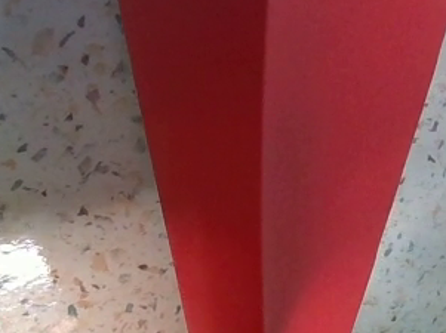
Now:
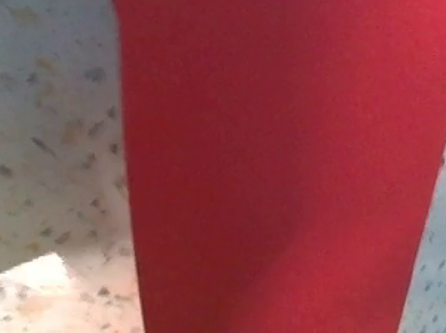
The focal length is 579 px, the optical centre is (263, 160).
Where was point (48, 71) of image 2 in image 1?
out of view
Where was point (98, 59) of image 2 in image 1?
out of view
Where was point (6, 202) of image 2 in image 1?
out of view
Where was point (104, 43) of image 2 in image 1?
out of view
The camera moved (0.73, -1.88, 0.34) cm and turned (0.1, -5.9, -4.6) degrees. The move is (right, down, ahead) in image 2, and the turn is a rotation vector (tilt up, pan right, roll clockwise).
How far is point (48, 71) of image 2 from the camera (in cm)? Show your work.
Match in image 1: out of view, so can't triangulate
Depth by eye ~ 9.8 cm
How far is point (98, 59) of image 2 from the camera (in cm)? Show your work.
Match in image 1: out of view, so can't triangulate
Depth by eye ~ 10.1 cm
